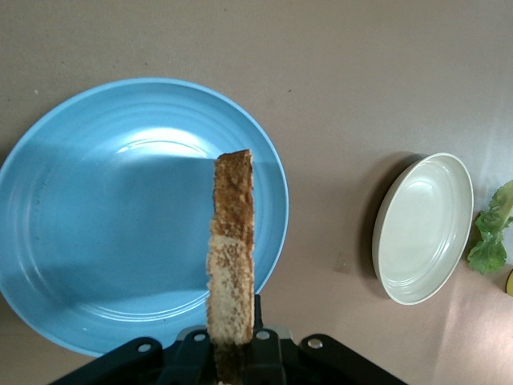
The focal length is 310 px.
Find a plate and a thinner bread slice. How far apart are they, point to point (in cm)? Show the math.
Plate: at (425, 216), depth ≈ 41.3 cm
Thinner bread slice: at (230, 302), depth ≈ 10.7 cm
Difference in the image plane ≈ 23.2 cm
Depth difference = 41.3 - 10.7 = 30.6 cm
Distance = sqrt(difference in the image plane^2 + depth difference^2) = sqrt(23.2^2 + 30.6^2) = 38.4 cm
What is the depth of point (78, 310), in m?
0.205
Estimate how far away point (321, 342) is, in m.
0.109
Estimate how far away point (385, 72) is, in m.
0.331
